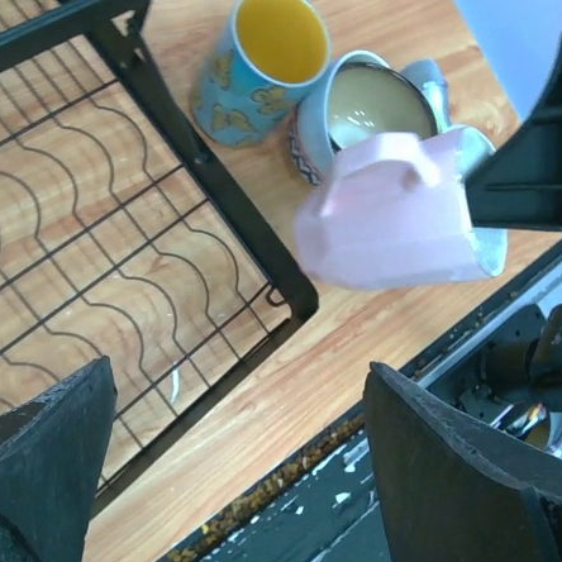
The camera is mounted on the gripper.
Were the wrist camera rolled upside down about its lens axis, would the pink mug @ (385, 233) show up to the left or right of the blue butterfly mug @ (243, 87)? Left
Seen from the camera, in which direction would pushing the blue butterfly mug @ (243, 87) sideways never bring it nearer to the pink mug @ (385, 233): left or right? Left
